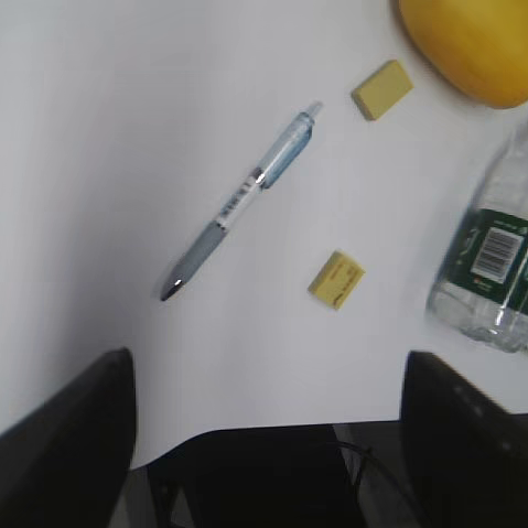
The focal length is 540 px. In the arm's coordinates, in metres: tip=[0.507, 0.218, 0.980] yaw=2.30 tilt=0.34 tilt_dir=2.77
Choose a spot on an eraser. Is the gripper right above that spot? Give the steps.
Eraser: at (381, 90)
Where the gripper would land: (153, 227)
Offset right in the picture ≈ 0.136 m
Offset up in the picture ≈ 0.077 m
Picture right, in the arm's axes = (cos(yaw), sin(yaw)) = (cos(2.30), sin(2.30)) = (-0.666, 0.746)
Picture up, in the arm's axes = (-sin(yaw), cos(yaw)) = (-0.746, -0.666)
Move = offset right × picture right + offset up × picture up = 0.136 × (-0.666, 0.746) + 0.077 × (-0.746, -0.666) = (-0.148, 0.050) m
New position = tip + move = (0.507, 0.218) + (-0.148, 0.050) = (0.359, 0.268) m
Distance to move = √((-0.148)² + 0.050²) = 0.156 m
Lined up (within 0.02 m)? 0.156 ≥ 0.02, so no
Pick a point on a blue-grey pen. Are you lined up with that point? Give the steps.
Blue-grey pen: at (289, 146)
Where the gripper would land: (153, 227)
Offset right in the picture ≈ 0.080 m
Offset up in the picture ≈ 0.046 m
Picture right, in the arm's axes = (cos(yaw), sin(yaw)) = (cos(2.30), sin(2.30)) = (-0.666, 0.746)
Picture up, in the arm's axes = (-sin(yaw), cos(yaw)) = (-0.746, -0.666)
Move = offset right × picture right + offset up × picture up = 0.080 × (-0.666, 0.746) + 0.046 × (-0.746, -0.666) = (-0.088, 0.029) m
New position = tip + move = (0.507, 0.218) + (-0.088, 0.029) = (0.419, 0.247) m
Distance to move = √((-0.088)² + 0.029²) = 0.093 m
Lined up (within 0.02 m)? 0.093 ≥ 0.02, so no
